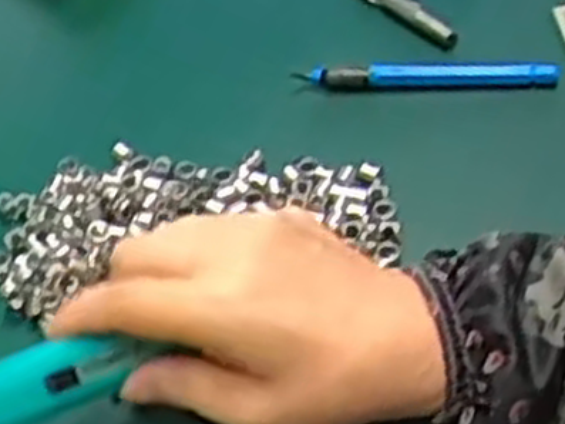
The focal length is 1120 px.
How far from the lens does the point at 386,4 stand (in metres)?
0.602

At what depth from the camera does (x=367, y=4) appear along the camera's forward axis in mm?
608

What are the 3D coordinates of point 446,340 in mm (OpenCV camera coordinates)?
(54, 42, 370)

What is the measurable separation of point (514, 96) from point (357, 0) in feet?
0.375

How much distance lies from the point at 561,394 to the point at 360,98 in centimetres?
22.4

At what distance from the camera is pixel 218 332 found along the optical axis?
14.22 inches

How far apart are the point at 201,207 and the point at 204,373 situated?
5.65 inches

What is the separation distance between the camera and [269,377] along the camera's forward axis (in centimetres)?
36.5

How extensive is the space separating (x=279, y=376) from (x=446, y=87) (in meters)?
0.233

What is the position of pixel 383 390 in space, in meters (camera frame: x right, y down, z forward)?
(0.033, 0.059, 0.368)

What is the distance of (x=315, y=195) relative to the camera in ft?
1.641

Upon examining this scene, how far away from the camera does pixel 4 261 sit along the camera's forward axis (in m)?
0.491

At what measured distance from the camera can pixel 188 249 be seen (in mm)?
380

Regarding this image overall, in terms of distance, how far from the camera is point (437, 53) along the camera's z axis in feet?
1.885

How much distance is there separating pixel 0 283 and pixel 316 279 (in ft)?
0.574

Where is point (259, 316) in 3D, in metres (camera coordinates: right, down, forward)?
(-0.007, 0.033, 0.357)

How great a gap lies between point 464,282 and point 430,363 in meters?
0.034

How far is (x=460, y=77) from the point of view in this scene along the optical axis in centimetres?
54.9
